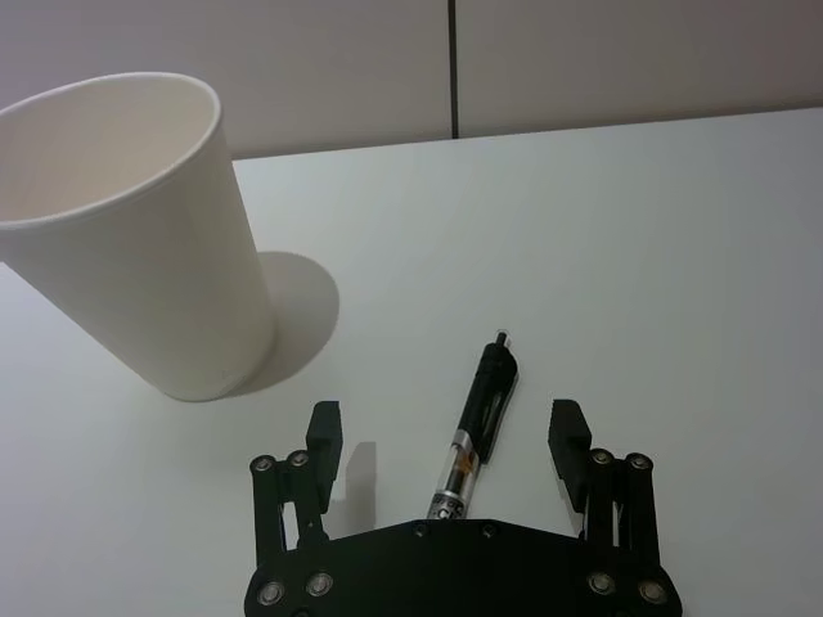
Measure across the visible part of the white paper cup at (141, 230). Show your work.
True span: about 14.0 cm
Endpoints: (54, 91), (243, 394)
Span in pixels = sqrt((243 - 54)^2 + (394 - 91)^2) = 357 px
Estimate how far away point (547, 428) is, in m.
0.205
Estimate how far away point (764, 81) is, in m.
0.330
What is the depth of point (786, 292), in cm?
24.4
